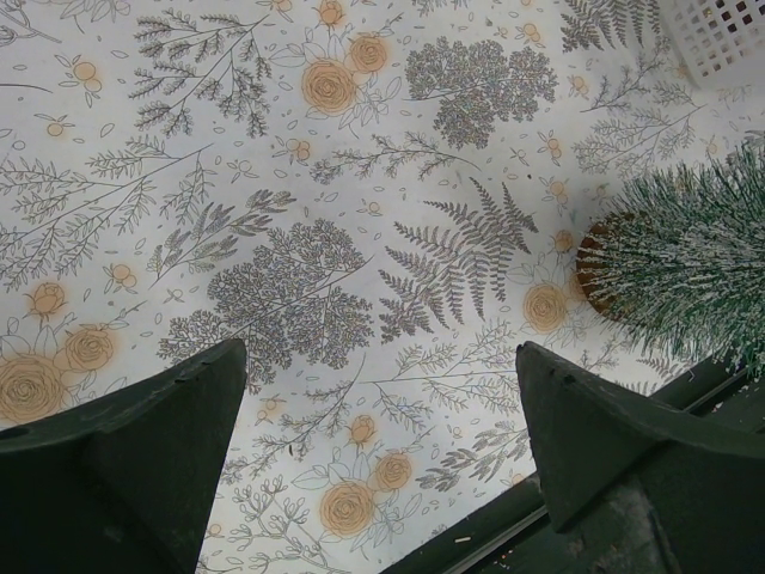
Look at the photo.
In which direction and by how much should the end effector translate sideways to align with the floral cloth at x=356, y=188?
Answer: I'd say 1.9cm left.
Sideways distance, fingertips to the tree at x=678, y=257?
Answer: Should be 17.5cm right.
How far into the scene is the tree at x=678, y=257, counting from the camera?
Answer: 27.3cm, roughly.
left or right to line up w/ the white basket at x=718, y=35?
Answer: The answer is right.
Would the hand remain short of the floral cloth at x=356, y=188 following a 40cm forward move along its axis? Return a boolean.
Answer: false
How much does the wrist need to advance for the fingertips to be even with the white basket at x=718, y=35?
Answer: About 31.8cm, forward only.
